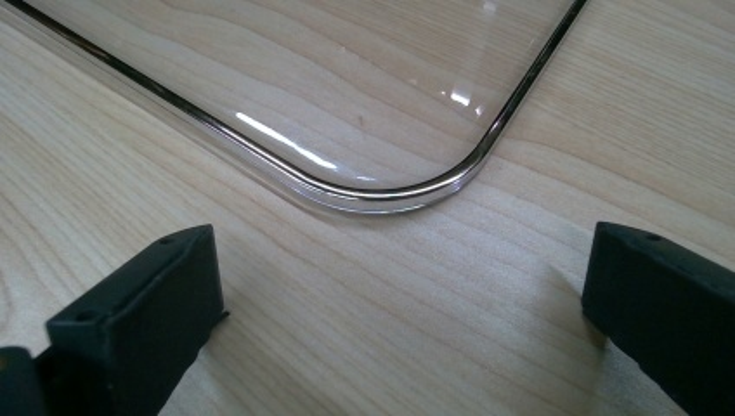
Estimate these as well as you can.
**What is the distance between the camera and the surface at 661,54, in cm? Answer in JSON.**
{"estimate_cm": 16}

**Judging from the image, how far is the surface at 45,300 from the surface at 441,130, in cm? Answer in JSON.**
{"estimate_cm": 15}

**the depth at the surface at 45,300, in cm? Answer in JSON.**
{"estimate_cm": 12}

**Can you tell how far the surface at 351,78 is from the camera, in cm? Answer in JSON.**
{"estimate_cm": 15}

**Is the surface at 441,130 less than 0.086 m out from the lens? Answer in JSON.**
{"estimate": false}

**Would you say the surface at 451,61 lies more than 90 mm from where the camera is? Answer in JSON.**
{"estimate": true}

